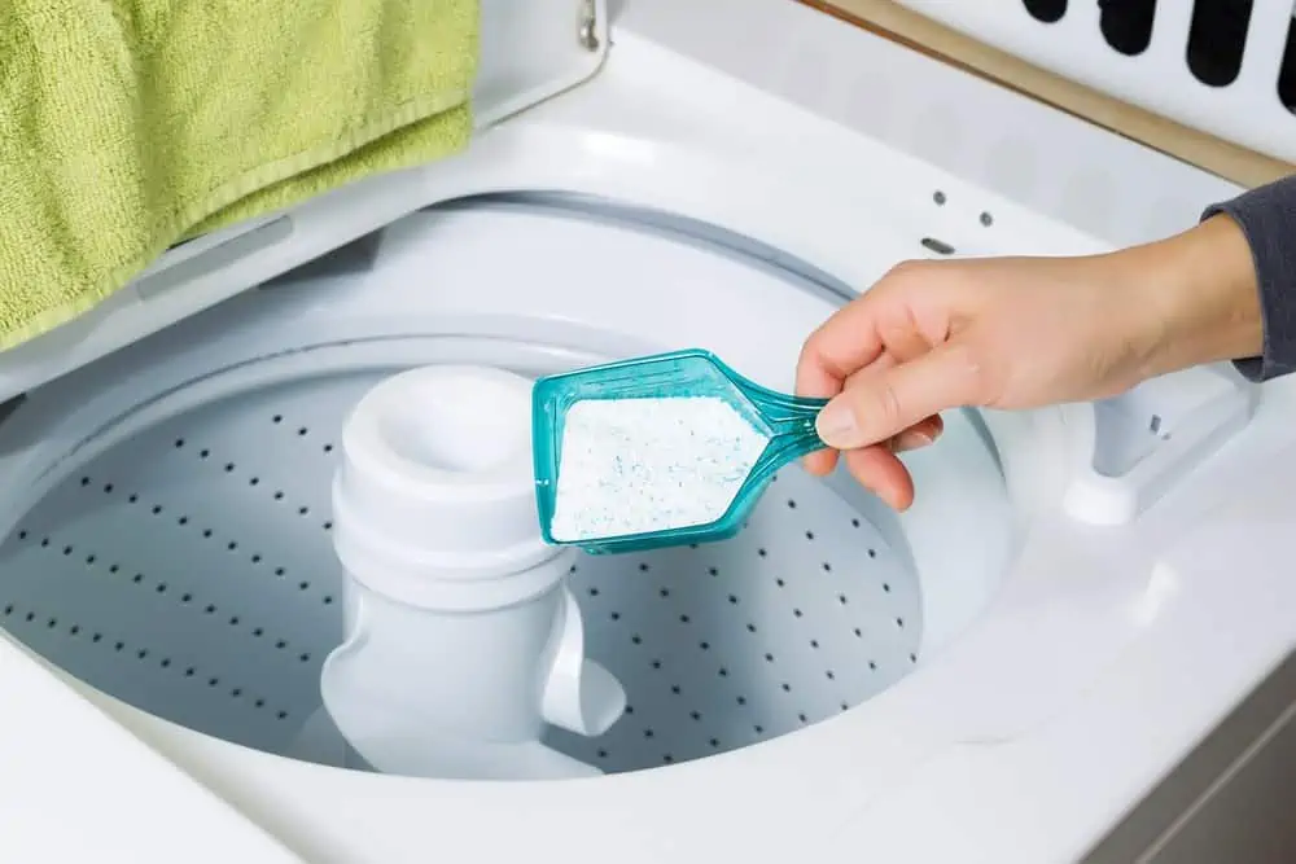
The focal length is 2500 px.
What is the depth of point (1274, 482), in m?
0.982
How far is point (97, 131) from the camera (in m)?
0.928
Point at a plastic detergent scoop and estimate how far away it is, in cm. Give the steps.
Location: (659, 450)
Opposite edges: (537, 470), (814, 424)
Apparent size = √((814 - 537)² + (470 - 424)²) = 281 px
True size ≈ 11.0 cm
Depth = focal length · true size / apparent size = 2500 · 11.0 / 281 = 97.9 cm
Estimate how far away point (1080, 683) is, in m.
0.894
